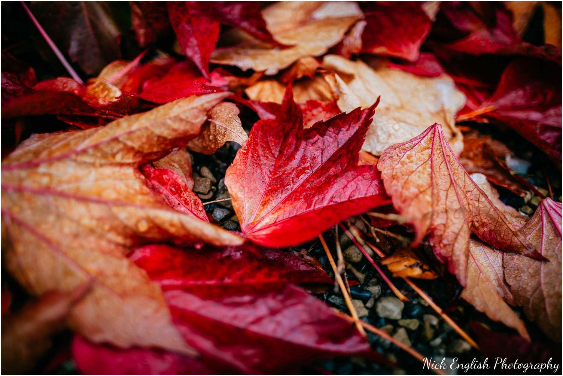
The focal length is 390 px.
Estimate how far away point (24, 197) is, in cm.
13.8
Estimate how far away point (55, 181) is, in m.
0.14
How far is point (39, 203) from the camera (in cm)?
13.8
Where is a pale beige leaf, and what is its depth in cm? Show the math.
Pixel: (396, 101)
Opposite edges: (322, 65), (460, 132)
Apparent span = √((460 - 322)² + (132 - 65)²) = 153 px
Real span ≈ 8.7 cm
Depth = focal length · real span / apparent span = 390 · 8.7 / 153 = 22.2 cm
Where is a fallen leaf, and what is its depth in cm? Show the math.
Pixel: (301, 176)
Opposite edges: (234, 211), (372, 114)
Apparent span = √((372 - 234)² + (211 - 114)²) = 169 px
Real span ≈ 7.2 cm
Depth = focal length · real span / apparent span = 390 · 7.2 / 169 = 16.6 cm
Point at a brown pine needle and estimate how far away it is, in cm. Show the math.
Pixel: (342, 286)
Opposite edges: (320, 235), (364, 336)
Apparent span = √((364 - 320)² + (336 - 235)²) = 110 px
Real span ≈ 4.8 cm
Depth = focal length · real span / apparent span = 390 · 4.8 / 110 = 17.0 cm
